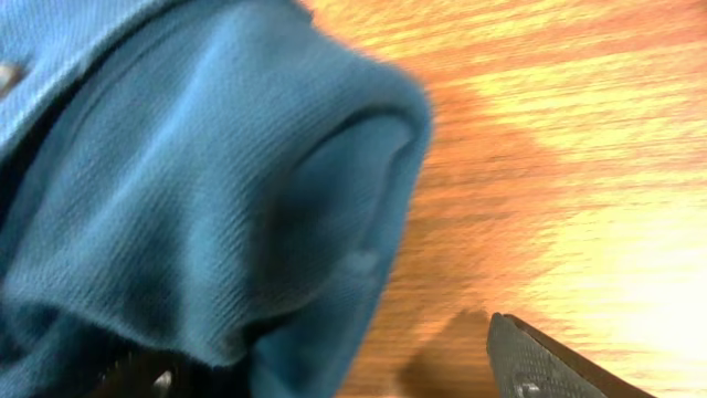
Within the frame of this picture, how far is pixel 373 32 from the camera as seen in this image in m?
0.141

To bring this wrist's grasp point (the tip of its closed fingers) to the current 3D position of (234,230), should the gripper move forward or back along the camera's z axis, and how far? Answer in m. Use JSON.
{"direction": "back", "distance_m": 0.039}

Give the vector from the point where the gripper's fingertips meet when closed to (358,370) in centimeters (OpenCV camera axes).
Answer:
(0.3, 1.8, 1.4)

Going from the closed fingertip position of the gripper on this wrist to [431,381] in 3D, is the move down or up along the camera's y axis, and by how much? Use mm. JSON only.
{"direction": "down", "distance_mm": 18}

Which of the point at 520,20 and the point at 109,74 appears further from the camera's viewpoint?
the point at 520,20

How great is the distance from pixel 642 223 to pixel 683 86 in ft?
0.145

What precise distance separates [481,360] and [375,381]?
0.031m

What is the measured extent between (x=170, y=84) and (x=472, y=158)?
0.091m

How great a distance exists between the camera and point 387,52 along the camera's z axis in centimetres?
13.7

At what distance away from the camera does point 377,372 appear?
0.351 feet

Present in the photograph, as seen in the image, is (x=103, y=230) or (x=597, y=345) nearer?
(x=103, y=230)

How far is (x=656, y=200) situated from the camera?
0.099m

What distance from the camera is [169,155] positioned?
0.054m

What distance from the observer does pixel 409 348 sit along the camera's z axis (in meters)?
0.107

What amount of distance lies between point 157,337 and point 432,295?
0.248 feet

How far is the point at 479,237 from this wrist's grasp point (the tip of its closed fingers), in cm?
4.8

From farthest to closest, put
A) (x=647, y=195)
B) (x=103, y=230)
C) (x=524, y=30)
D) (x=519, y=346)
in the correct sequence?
(x=524, y=30) > (x=647, y=195) > (x=519, y=346) > (x=103, y=230)

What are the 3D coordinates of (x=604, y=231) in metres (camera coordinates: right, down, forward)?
(0.072, 0.010, 0.101)

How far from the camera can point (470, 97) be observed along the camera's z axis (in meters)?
0.123

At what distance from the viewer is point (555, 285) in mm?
100

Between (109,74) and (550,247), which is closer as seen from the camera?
(109,74)

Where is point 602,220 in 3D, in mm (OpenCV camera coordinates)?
(72, 6, 101)

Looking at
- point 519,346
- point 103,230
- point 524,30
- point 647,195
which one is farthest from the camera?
point 524,30

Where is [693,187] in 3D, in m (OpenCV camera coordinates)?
(0.094, -0.003, 0.098)

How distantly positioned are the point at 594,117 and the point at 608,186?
0.022 metres

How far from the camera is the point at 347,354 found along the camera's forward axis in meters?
0.108

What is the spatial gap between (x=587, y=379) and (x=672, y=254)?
2.34 inches
